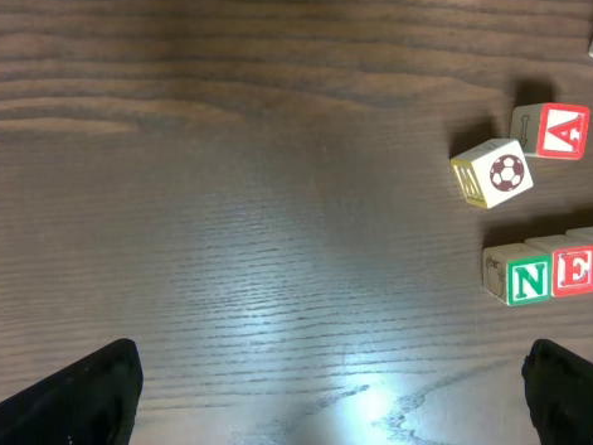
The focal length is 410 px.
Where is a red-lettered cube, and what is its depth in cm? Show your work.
Position in the image: (548, 124)
Edges: (546, 158), (552, 104)
Apparent span = sqrt((552 - 546)^2 + (158 - 104)^2) = 54 px
True span ≈ 3.0 cm
Distance = focal length * true span / apparent span = 410 * 3.0 / 54 = 22.8 cm
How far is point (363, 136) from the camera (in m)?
0.249
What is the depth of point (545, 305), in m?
0.284
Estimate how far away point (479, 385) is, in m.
0.288
